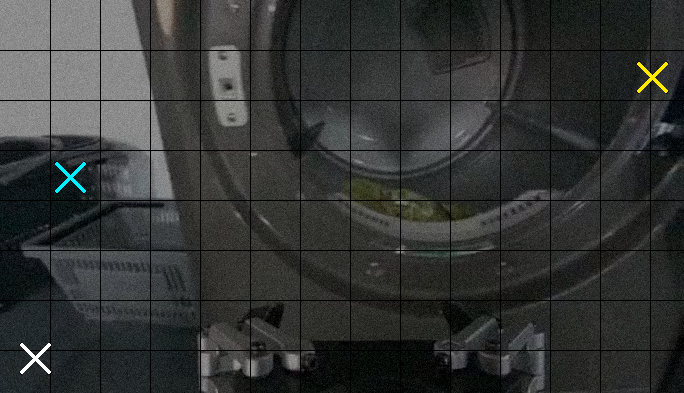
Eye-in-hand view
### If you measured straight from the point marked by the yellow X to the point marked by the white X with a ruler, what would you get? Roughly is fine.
7 cm

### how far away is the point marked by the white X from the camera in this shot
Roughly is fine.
5 cm

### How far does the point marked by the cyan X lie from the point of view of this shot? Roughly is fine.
6 cm

